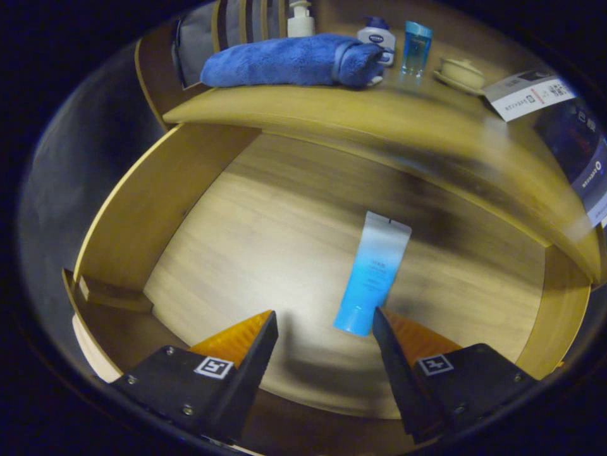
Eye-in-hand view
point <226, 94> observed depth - 0.149 m.
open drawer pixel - <246, 240>
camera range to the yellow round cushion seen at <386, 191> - Not found.
